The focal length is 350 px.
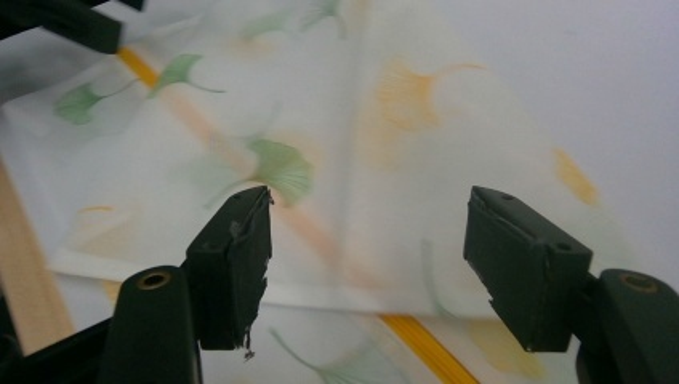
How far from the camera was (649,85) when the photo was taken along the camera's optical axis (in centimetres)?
22.5

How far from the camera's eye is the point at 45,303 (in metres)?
0.18

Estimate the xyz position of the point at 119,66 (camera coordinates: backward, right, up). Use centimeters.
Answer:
(-27.6, -17.5, 10.2)

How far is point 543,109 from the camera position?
218 mm

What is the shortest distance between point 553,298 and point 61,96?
0.33 metres

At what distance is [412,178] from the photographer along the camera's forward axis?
196 millimetres

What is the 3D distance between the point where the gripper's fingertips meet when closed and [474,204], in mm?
34

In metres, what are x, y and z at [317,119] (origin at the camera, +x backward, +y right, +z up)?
(-0.230, -0.013, 0.049)

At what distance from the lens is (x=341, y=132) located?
22.1 cm

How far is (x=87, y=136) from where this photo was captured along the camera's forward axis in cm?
23.7

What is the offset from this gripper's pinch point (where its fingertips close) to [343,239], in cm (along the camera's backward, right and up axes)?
(-6.7, -0.6, -1.6)

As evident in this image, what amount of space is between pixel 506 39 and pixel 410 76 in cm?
8.5

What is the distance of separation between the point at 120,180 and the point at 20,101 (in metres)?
0.13

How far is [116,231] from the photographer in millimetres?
194

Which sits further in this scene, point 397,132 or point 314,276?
point 397,132

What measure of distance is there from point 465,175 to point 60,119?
0.28 m

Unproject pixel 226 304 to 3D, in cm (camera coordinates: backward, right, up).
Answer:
(-7.1, -2.3, -2.3)

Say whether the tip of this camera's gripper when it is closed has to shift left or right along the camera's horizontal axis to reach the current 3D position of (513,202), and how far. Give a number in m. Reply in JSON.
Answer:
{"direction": "right", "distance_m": 0.037}

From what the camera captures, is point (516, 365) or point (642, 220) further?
point (642, 220)

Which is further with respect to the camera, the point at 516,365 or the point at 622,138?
the point at 622,138

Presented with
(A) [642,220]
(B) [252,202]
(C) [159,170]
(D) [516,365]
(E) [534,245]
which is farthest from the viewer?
(C) [159,170]

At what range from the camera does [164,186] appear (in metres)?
0.21

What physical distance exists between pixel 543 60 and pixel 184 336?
281 millimetres

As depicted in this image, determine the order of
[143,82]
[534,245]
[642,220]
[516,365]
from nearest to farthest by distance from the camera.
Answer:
1. [534,245]
2. [516,365]
3. [642,220]
4. [143,82]

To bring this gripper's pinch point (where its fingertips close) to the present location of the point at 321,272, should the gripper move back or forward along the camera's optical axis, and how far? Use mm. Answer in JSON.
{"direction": "forward", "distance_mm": 58}

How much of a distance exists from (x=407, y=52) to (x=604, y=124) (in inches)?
5.38

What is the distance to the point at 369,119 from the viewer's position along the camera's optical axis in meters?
0.23
